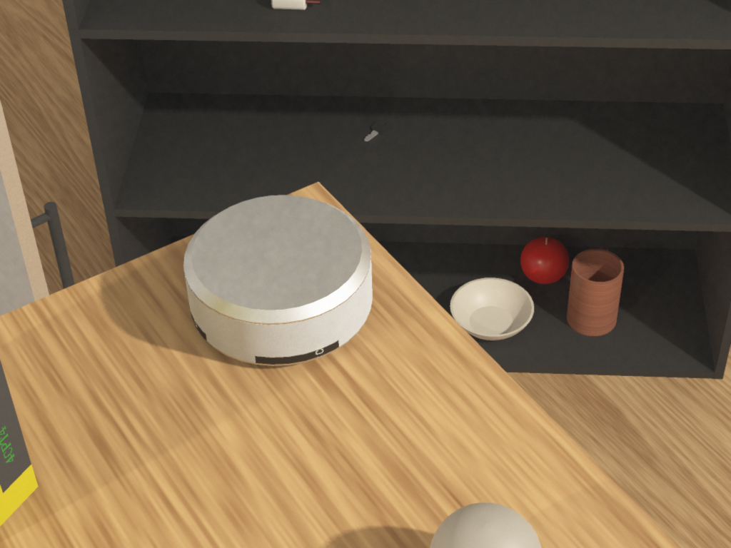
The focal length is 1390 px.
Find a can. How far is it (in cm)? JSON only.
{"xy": [279, 280], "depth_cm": 61.3}
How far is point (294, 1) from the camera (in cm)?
148.2
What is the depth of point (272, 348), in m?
0.610
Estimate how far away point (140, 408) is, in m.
0.607
